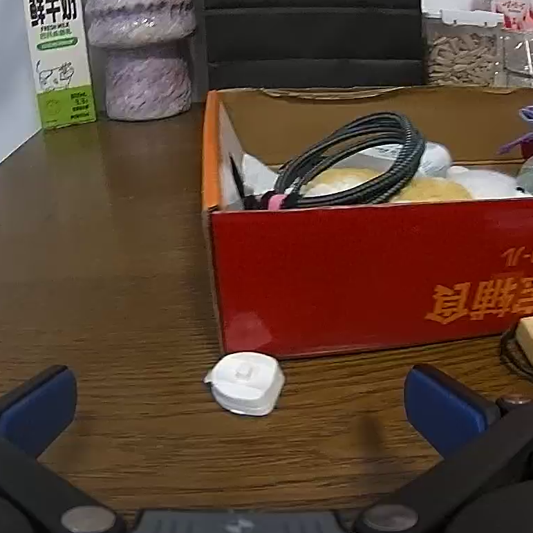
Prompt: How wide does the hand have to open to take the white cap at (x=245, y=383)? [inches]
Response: around 1.2 in

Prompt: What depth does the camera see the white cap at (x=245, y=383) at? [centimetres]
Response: around 19.3 cm

